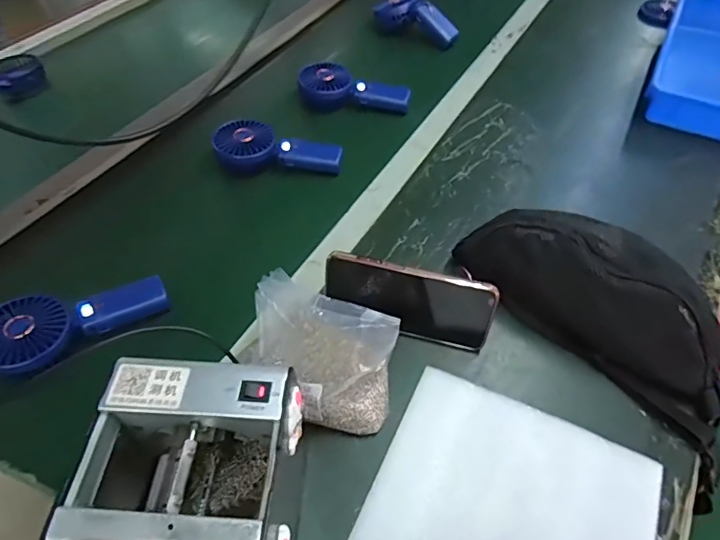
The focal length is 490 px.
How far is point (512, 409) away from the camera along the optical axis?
45.1 centimetres

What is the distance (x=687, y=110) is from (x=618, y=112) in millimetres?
90

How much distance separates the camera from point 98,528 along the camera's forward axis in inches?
11.16

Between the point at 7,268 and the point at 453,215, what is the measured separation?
648 millimetres

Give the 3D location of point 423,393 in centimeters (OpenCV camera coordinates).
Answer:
(6.0, 11.7, 46.6)

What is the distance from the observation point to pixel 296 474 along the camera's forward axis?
43.6cm

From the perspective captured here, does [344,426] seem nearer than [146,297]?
Yes

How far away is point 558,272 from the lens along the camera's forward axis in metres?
0.501

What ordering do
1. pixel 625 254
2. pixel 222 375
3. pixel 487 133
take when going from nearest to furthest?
pixel 222 375 → pixel 625 254 → pixel 487 133

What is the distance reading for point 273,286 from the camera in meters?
0.454

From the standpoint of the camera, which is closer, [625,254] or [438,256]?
[625,254]

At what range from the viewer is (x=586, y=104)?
0.778m

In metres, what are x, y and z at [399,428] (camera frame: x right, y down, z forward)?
(0.036, 0.144, 0.448)

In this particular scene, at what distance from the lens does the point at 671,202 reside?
0.663m

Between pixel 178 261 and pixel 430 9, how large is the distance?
0.661 m

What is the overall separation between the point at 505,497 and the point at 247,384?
0.787 feet

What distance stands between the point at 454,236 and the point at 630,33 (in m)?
0.621

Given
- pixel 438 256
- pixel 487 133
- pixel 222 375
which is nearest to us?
pixel 222 375

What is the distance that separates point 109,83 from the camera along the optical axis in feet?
3.221

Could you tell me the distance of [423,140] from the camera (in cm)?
72.9

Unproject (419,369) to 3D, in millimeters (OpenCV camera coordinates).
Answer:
(60, 100, 495)

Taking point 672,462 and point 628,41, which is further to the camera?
point 628,41

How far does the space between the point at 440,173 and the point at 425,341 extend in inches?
10.43
